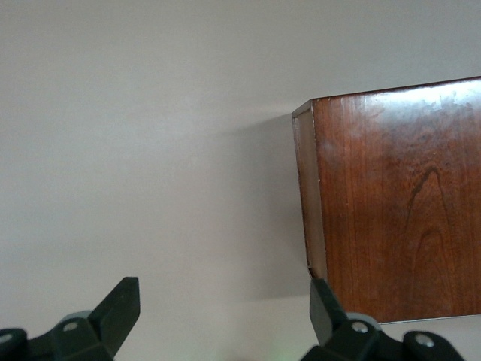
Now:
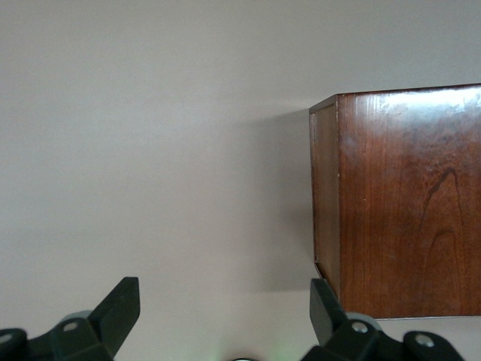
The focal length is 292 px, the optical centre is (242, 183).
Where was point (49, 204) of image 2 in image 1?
[39, 223]
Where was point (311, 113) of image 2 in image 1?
[294, 117]
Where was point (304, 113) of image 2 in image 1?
[287, 117]
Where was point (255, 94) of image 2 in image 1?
[236, 102]
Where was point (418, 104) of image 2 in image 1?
[394, 105]
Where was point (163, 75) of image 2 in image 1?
[144, 88]
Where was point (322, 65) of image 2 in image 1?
[302, 69]
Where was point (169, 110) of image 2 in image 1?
[152, 123]
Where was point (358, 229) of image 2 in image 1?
[342, 234]
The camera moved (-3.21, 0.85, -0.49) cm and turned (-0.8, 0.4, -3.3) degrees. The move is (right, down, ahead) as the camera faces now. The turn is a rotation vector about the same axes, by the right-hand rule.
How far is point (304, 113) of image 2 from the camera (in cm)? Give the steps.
Same point in image 1: (287, 117)
Lens distortion: small
Without the rotation = (287, 117) rotated by (0.8, -0.4, 3.3) degrees = (289, 115)
Shift in x = 289 - 304 = -15 px
Pixels from centre = 289 - 242 = 47 px
Depth = (focal length * move right - pixels from centre * move ahead) / shift = (292 * (-3.21) - 47 * (-0.49)) / (-15) = (-937.32 - (-23.03)) / (-15) = -914.29 / (-15) = 61.0 cm
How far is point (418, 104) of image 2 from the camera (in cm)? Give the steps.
Same point in image 1: (394, 105)
Lens distortion: small
Without the rotation = (394, 105) rotated by (0.8, -0.4, 3.3) degrees = (396, 110)
Shift in x = 396 - 418 = -22 px
Pixels from centre = 396 - 242 = 154 px
Depth = (focal length * move right - pixels from centre * move ahead) / shift = (292 * (-3.21) - 154 * (-0.49)) / (-22) = (-937.32 - (-75.46)) / (-22) = -861.86 / (-22) = 39.2 cm
